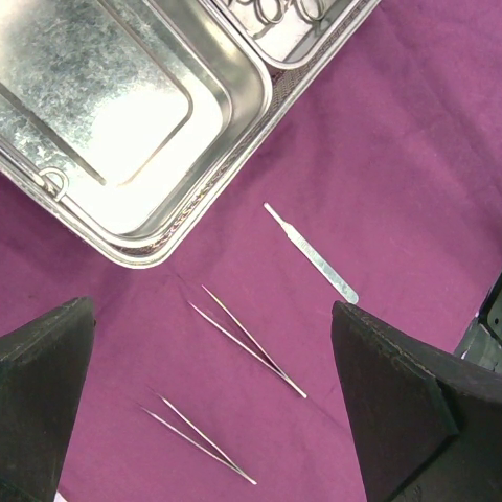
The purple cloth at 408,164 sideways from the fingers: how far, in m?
0.182 m right.
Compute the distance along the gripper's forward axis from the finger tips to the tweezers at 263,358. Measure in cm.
8.6 cm.
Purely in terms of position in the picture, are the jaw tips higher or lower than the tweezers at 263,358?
Higher.
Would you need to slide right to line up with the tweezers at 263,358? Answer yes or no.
Yes.
